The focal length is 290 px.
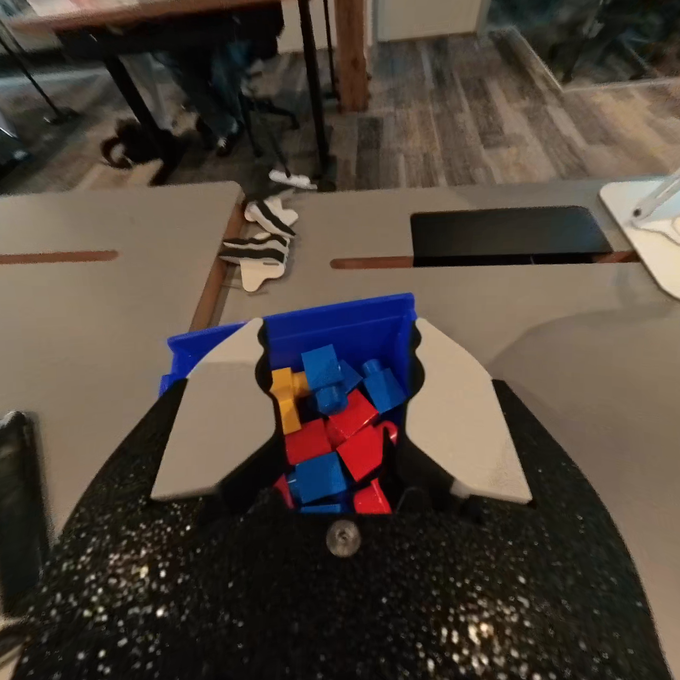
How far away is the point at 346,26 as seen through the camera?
5.484 feet

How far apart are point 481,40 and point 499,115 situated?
1371 millimetres

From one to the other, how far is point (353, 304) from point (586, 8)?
11.673 ft

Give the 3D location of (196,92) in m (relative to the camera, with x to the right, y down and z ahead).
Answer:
(-0.782, -1.353, 1.558)

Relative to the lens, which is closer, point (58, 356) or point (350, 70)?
point (58, 356)

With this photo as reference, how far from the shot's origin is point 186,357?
248 millimetres

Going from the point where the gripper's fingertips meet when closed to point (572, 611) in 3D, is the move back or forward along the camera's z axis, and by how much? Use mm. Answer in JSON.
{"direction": "back", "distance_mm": 101}

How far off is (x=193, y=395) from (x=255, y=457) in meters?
0.031

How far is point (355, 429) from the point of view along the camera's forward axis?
258 mm

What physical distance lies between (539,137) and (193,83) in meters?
1.974

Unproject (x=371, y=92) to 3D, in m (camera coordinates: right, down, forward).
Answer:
(0.241, -1.902, 2.190)

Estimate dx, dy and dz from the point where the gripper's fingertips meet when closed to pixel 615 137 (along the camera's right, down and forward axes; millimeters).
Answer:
(1554, -1133, 1469)

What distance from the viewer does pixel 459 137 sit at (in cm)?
176.2

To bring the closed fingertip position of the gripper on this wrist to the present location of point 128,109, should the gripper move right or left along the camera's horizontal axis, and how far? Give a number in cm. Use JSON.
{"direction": "left", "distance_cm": 182.4}

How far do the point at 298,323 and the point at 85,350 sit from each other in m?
0.277

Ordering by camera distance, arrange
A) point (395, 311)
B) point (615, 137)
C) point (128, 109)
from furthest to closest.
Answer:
1. point (128, 109)
2. point (615, 137)
3. point (395, 311)

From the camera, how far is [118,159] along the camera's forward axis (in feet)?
6.362

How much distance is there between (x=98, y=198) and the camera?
0.495m

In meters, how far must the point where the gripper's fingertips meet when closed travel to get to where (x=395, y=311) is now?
0.120

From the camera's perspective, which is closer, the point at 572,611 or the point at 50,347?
the point at 572,611

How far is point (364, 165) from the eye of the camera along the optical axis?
1706 mm

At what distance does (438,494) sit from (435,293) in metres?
0.330

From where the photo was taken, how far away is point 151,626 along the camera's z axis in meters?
0.040

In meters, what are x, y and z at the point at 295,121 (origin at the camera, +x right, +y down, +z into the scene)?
(-0.309, -1.507, 1.970)

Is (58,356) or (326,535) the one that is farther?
(58,356)

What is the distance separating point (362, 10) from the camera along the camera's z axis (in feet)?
5.288

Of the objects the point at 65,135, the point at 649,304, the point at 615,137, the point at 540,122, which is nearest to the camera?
the point at 649,304
